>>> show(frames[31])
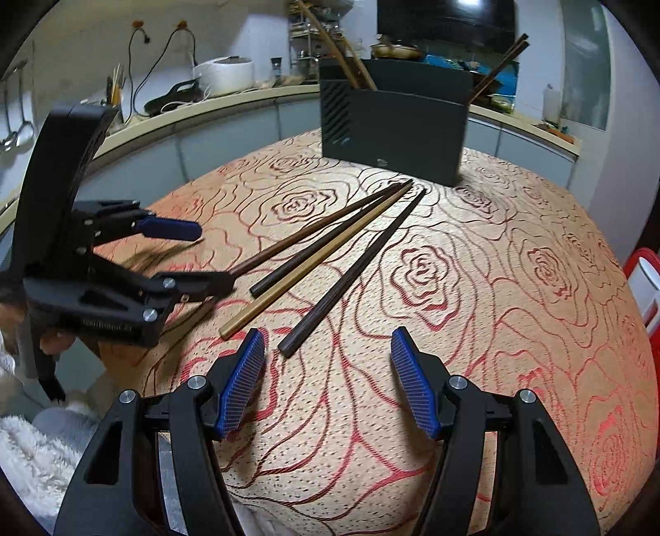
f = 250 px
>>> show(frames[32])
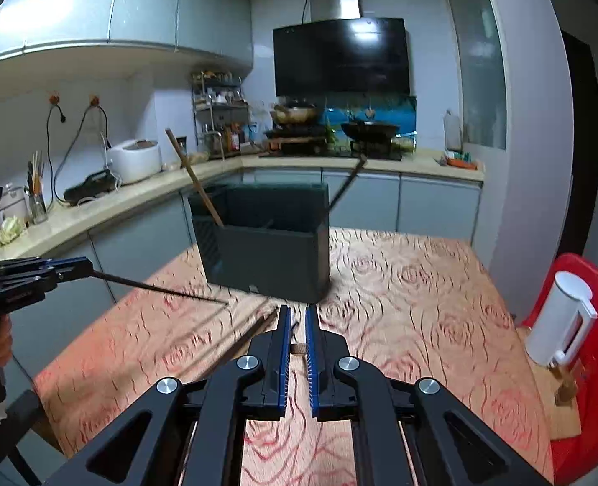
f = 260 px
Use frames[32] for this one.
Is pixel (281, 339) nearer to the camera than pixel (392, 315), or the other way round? pixel (281, 339)
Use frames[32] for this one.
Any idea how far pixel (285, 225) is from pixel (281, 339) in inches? 11.7
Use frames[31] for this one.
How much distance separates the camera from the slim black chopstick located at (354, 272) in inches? 6.8
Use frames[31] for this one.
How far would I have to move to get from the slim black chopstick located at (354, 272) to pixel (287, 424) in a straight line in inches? 4.2
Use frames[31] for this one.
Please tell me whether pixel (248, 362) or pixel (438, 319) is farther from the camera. pixel (438, 319)
